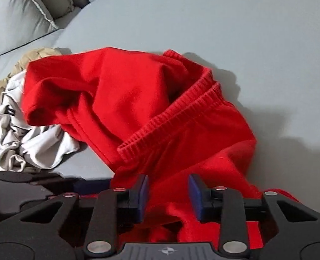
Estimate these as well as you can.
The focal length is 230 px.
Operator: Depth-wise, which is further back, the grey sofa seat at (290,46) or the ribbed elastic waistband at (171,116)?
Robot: The grey sofa seat.
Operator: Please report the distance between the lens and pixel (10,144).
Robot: 34.4 cm.
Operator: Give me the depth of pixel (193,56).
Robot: 36.4 cm.
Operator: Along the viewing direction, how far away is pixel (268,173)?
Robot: 23.9 cm.
